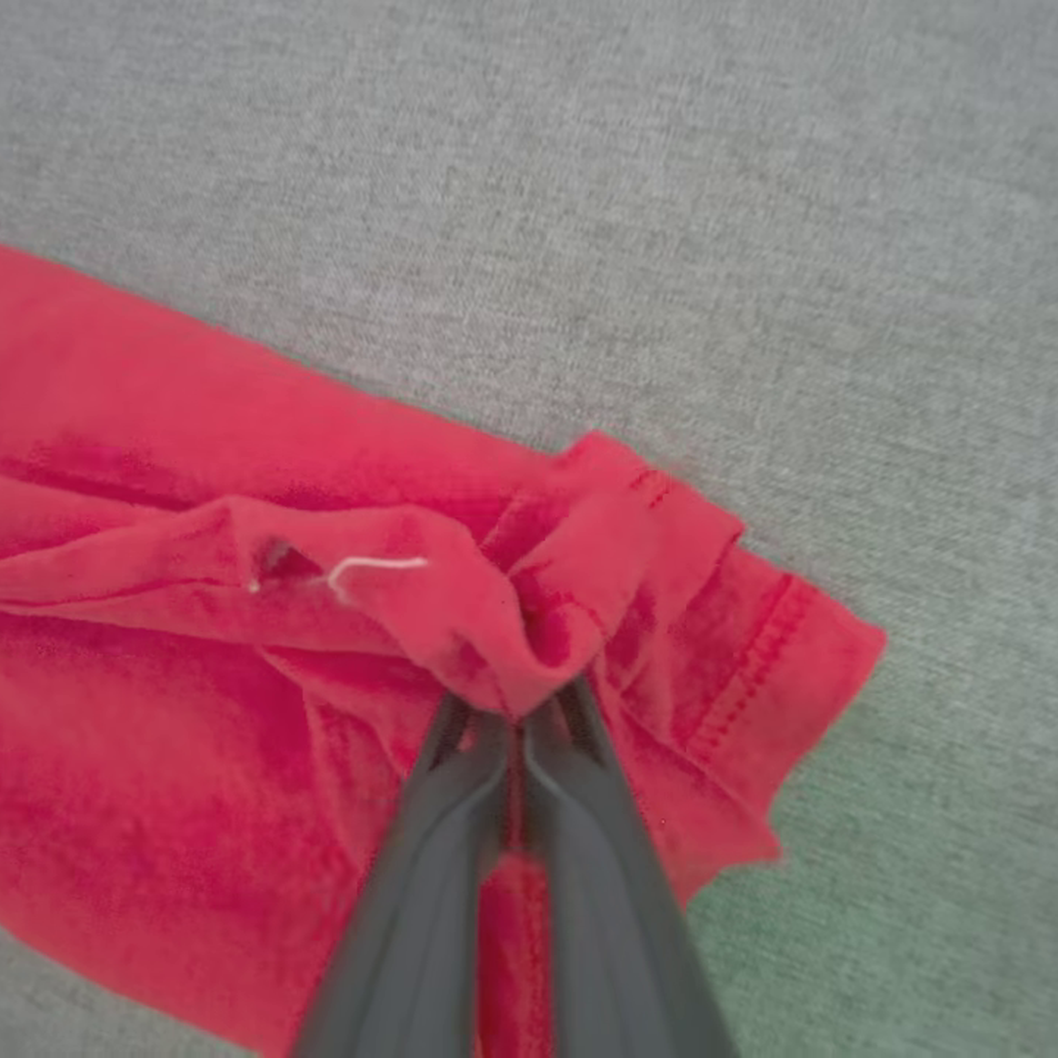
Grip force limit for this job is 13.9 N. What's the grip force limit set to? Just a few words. 13.9 N
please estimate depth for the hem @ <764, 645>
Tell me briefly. Looks like 4.5 inches.
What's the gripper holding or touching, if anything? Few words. a fold of red fabric
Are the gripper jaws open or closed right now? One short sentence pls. The gripper's jaws are closed, or very nearly so, at the tips.
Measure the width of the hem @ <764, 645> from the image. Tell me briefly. 0.7 inches, roughly.
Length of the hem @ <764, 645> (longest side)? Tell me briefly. Around 1.3 inches long.
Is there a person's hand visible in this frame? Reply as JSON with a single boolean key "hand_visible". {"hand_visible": false}
